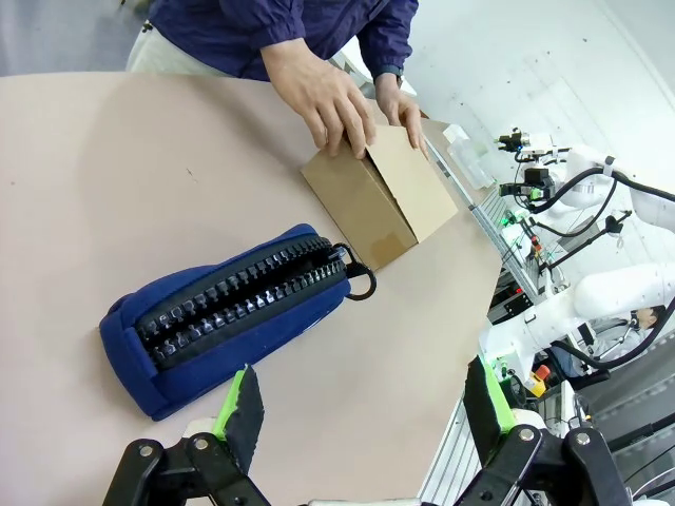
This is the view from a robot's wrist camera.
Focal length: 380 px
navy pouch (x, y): (227, 317)
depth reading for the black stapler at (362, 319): not in this picture
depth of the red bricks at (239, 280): no red bricks in this image
